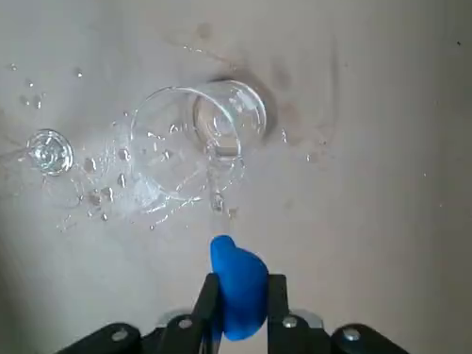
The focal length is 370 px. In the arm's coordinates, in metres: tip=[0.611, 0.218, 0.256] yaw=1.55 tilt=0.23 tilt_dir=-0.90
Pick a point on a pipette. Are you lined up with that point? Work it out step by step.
Pipette: pixel (240, 294)
Going straight down, the gripper lands at: (247, 291)
Error right in the picture ≈ 0.002 m
Error up in the picture ≈ 0.010 m
Picture right, in the arm's axes = (cos(yaw), sin(yaw)) = (cos(1.55), sin(1.55)) = (0.021, 1.000)
Picture up, in the arm's axes = (-sin(yaw), cos(yaw)) = (-1.000, 0.021)
Move = error right * picture right + error up * picture up = 0.002 * (0.021, 1.000) + 0.010 * (-1.000, 0.021) = (-0.010, 0.002) m
New position = tip + move = (0.611, 0.218) + (-0.010, 0.002) = (0.601, 0.220) m
Distance to move = sqrt((-0.010)^2 + 0.002^2) = 0.010 m
Lined up (within 0.02 m)? 0.010 < 0.02, so yes
